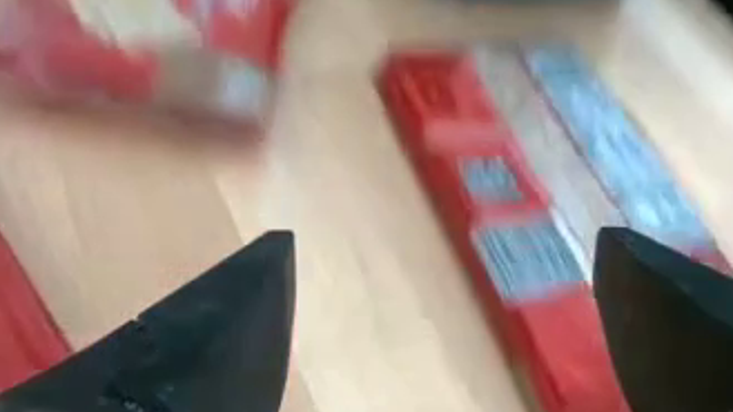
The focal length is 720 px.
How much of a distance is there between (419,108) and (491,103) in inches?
1.18

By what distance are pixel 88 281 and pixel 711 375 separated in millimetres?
178

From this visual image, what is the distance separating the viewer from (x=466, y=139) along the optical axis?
0.261 meters

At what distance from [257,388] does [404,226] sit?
167 millimetres

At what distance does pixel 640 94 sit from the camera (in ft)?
1.061

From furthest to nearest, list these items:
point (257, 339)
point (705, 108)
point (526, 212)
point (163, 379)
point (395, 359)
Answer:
1. point (705, 108)
2. point (526, 212)
3. point (395, 359)
4. point (257, 339)
5. point (163, 379)

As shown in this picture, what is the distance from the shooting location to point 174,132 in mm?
248

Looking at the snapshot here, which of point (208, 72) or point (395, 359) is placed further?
point (208, 72)

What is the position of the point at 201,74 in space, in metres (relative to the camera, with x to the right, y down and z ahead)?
(-0.057, -0.046, 0.247)

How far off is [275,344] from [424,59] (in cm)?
20.6

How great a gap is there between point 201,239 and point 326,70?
0.092m

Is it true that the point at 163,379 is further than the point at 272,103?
No

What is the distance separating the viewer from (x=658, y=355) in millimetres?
88

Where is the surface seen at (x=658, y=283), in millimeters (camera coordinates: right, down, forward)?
(35, 9, 87)

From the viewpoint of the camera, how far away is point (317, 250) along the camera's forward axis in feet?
0.775

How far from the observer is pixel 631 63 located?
0.335 metres

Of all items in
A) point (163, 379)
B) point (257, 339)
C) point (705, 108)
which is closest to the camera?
point (163, 379)

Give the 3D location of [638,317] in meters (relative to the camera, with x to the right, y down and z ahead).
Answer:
(0.034, 0.014, 0.092)

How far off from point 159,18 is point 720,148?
0.797 feet

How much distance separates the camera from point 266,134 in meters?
0.257

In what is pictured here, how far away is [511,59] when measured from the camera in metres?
0.294

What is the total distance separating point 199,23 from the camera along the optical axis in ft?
0.852

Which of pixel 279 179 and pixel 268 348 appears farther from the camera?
pixel 279 179
